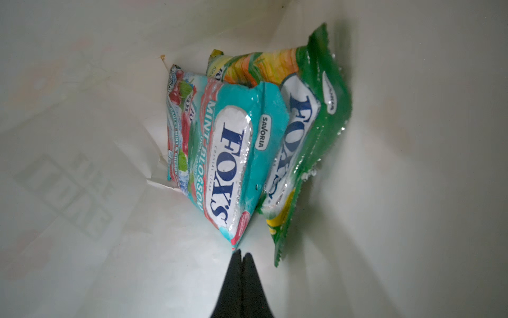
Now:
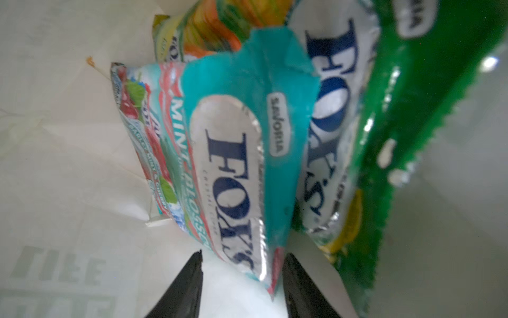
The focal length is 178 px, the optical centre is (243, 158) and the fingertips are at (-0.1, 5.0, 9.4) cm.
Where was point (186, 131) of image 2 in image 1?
[212, 120]
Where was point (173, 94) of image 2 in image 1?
[211, 98]
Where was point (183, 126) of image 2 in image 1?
[211, 117]
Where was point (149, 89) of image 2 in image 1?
[196, 90]
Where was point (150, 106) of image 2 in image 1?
[193, 100]
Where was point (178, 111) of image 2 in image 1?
[211, 108]
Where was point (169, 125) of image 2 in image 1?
[203, 114]
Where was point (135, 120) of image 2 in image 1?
[176, 106]
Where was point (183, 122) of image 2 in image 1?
[212, 115]
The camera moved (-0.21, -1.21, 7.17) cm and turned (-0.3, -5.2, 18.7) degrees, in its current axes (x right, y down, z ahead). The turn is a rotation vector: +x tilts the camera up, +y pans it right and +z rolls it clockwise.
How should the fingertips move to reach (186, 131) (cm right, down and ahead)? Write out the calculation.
Match in image 1: (212, 120)
Lens distortion: small, but non-square pixels can throw off triangulation
Depth ~ 7.5 cm
Right of the camera = (x - centre x) * depth / focal length = (186 - 243) * 7.5 / 178 = -2.4 cm
Down from the camera = (y - centre y) * depth / focal length = (131 - 158) * 7.5 / 178 = -1.1 cm
Offset = (right, down, depth) - fingertips = (-2.4, -1.1, 7.5) - (-0.1, 5.0, 9.4) = (-2.3, -6.1, -1.9) cm
If I closed now, would that point be between the fingertips? no
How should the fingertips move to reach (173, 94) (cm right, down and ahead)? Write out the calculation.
Match in image 1: (211, 98)
Lens distortion: small, but non-square pixels can throw off triangulation
Depth ~ 7.5 cm
Right of the camera ~ -3.0 cm
Down from the camera ~ -2.5 cm
Offset = (right, down, depth) - fingertips = (-3.0, -2.5, 7.5) - (-0.1, 5.0, 9.4) = (-2.9, -7.5, -1.9) cm
If I closed now, would that point be between the fingertips? no
